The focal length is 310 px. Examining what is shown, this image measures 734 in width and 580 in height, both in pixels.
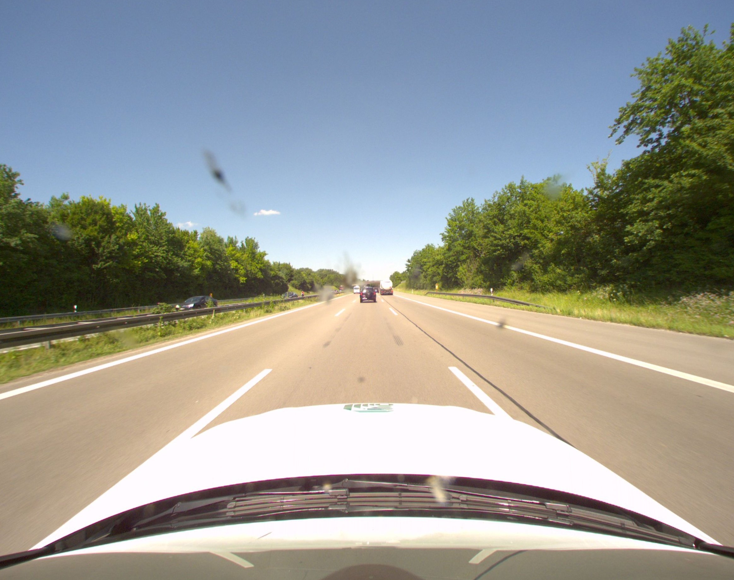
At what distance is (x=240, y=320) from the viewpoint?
54.4 feet

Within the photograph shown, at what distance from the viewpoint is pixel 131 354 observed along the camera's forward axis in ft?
25.5

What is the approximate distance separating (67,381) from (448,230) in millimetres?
50444

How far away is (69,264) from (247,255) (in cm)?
4507

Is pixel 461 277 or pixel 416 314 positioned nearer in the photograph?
pixel 416 314

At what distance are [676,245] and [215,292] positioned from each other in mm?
63175

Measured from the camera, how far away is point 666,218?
45.3ft

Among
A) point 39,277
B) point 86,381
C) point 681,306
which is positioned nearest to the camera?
point 86,381

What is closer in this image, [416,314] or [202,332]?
[202,332]

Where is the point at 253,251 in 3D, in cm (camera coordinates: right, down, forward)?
(-2864, -955, 7699)

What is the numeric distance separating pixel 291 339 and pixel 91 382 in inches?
187

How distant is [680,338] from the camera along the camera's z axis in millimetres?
8459

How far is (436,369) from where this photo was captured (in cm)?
569

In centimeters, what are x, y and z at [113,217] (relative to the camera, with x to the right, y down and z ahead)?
(-3037, -857, 3641)

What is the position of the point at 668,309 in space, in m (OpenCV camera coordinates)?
(12.57, 0.80, 12.91)

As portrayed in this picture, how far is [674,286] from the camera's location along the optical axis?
46.5 feet

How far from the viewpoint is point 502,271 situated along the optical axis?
110 feet

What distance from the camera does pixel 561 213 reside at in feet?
69.6

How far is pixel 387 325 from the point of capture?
12.6 metres

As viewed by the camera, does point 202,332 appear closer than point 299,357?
No

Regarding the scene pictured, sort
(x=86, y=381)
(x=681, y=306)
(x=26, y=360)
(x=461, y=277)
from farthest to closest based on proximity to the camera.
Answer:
(x=461, y=277)
(x=681, y=306)
(x=26, y=360)
(x=86, y=381)

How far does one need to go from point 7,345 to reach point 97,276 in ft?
120

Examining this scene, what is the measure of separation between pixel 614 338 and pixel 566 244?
54.7ft
